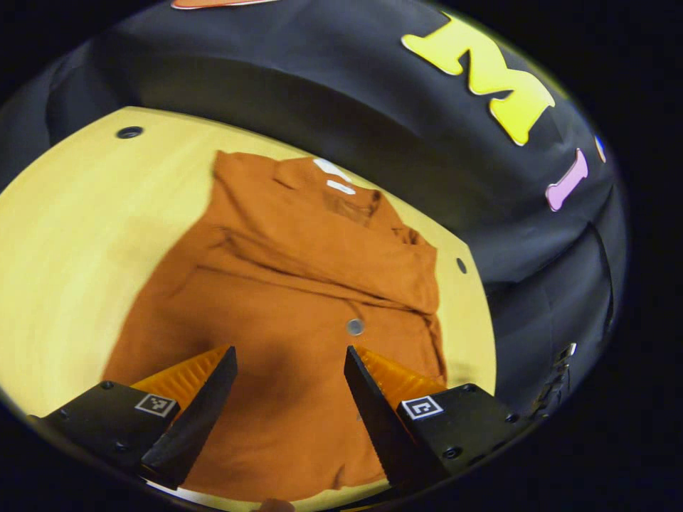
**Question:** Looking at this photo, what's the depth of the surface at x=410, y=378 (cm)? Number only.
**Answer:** 9.6

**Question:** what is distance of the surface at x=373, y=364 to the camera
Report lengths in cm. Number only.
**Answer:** 11.7

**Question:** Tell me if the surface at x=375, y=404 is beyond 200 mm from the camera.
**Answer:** Nope

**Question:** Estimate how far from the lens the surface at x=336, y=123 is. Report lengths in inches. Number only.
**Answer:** 13.3

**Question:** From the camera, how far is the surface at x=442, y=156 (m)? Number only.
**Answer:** 0.382

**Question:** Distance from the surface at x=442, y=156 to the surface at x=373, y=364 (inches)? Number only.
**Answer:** 17.2

